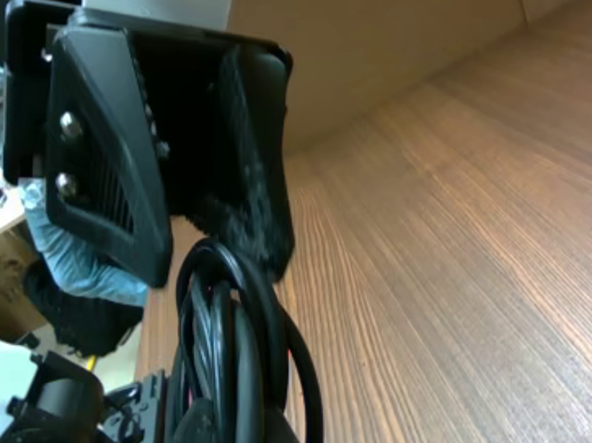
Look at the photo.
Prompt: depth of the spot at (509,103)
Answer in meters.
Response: Estimated at 0.693 meters.

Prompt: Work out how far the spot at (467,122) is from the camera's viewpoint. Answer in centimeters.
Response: Roughly 70.3 centimeters.

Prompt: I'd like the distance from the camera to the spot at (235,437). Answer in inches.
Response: The camera is 3.1 inches from the spot at (235,437).

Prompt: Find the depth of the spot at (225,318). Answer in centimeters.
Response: The spot at (225,318) sits about 10.4 centimeters away.

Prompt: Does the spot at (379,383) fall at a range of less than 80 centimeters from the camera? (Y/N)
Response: Y

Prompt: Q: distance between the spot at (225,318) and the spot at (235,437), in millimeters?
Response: Around 28 millimeters, point to point.

